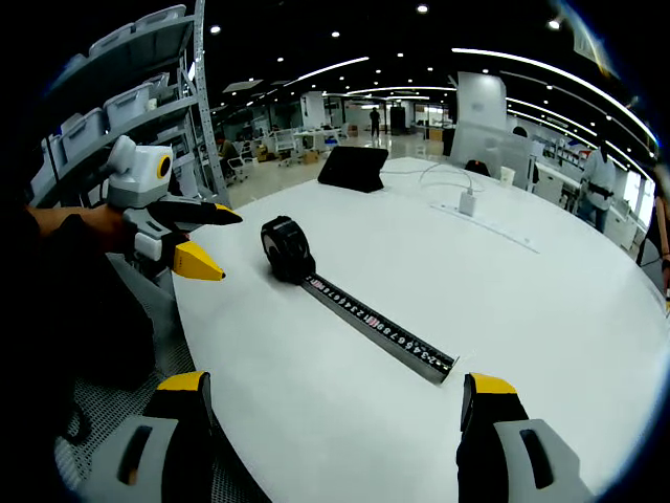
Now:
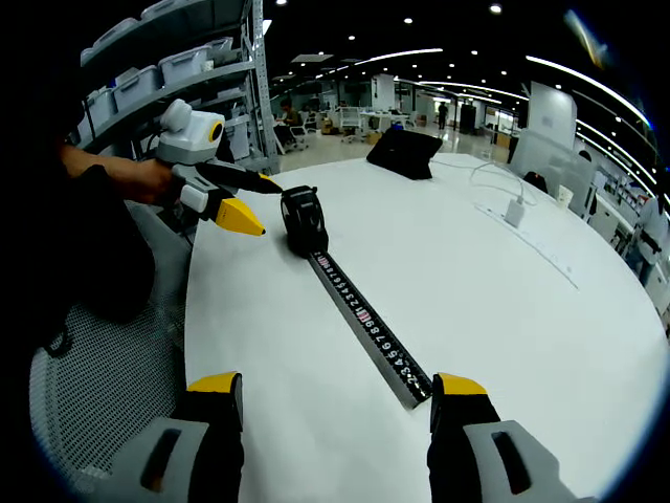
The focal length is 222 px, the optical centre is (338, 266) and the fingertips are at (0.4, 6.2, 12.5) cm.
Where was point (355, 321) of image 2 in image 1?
[367, 328]
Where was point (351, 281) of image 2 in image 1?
[349, 295]
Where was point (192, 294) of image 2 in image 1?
[194, 346]
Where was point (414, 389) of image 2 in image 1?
[437, 366]
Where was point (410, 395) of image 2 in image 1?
[436, 372]
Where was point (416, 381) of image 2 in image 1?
[436, 360]
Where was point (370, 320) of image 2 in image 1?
[379, 323]
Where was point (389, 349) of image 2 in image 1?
[405, 342]
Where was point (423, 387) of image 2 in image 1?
[444, 362]
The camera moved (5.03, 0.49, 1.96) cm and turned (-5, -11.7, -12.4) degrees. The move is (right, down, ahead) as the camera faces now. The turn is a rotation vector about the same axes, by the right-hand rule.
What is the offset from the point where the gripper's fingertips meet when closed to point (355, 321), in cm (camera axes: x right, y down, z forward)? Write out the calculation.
Match in image 1: (367, 328)
Lens distortion: small
Corrected for the turn = (367, 328) rotated by (5, 11.7, 12.4) degrees = (401, 320)
Parallax in x = 401 − 355 = 46 px
Pixels from centre = 401 − 338 = 63 px
Depth = (focal length × move right − pixels from centre × move ahead) ÷ parallax = (222 × 5.03 − 63 × 1.96) ÷ 46 = (1116.66 − 123.48) ÷ 46 = 993.18 ÷ 46 = 21.6 cm
Right of the camera = (x − centre x) × depth ÷ focal length = (355 − 338) × 21.6 ÷ 222 = 1.7 cm
Down from the camera = (y − centre y) × depth ÷ focal length = (321 − 266) × 21.6 ÷ 222 = 5.4 cm
From the fingertips = (right, down, depth) − fingertips = (1.7, 5.4, 21.6) − (0.4, 6.2, 12.5) = (1.3, -0.8, 9.1) cm
Between the fingers? no
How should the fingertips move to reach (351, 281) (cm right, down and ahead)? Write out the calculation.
Match in image 1: (349, 295)
Lens distortion: small
Corrected for the turn = (349, 295) rotated by (5, 11.7, 12.4) degrees = (390, 283)
Parallax in x = 390 − 351 = 39 px
Pixels from centre = 390 − 338 = 52 px
Depth = (focal length × move right − pixels from centre × move ahead) ÷ parallax = (222 × 5.03 − 52 × 1.96) ÷ 39 = (1116.66 − 101.92) ÷ 39 = 1014.74 ÷ 39 = 26.0 cm
Right of the camera = (x − centre x) × depth ÷ focal length = (351 − 338) × 26.0 ÷ 222 = 1.5 cm
Down from the camera = (y − centre y) × depth ÷ focal length = (281 − 266) × 26.0 ÷ 222 = 1.8 cm
From the fingertips = (right, down, depth) − fingertips = (1.5, 1.8, 26.0) − (0.4, 6.2, 12.5) = (1.1, -4.4, 13.5) cm
Between the fingers? no
